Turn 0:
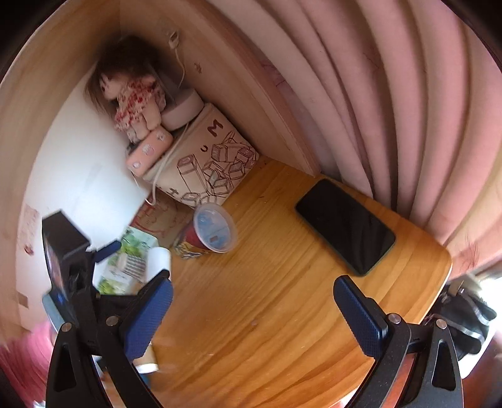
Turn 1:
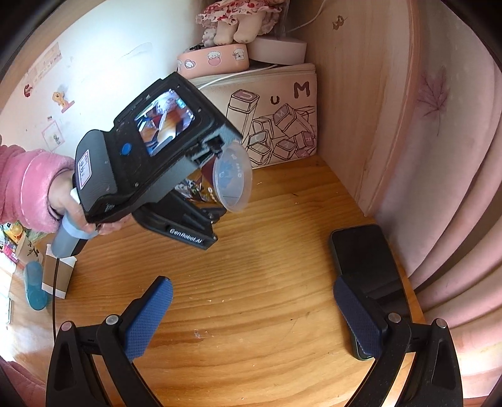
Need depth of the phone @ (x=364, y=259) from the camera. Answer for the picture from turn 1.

7.1 inches or so.

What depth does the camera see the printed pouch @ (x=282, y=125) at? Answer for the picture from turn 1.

About 10.2 inches from the camera.

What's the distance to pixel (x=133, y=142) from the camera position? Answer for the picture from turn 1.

I'd say 4.6 inches.

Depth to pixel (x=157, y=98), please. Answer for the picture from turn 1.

That's 4.7 inches.

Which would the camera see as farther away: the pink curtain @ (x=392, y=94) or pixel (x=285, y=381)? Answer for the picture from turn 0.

Pixel (x=285, y=381) sits farther back.

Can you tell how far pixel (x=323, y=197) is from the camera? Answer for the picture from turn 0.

Looks like 10.5 inches.

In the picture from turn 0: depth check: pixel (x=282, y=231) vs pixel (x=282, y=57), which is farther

Looks like pixel (x=282, y=231).

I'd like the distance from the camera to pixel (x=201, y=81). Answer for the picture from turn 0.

It's about 9.8 inches away.

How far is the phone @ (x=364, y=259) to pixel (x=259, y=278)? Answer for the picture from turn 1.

I get 4.6 inches.

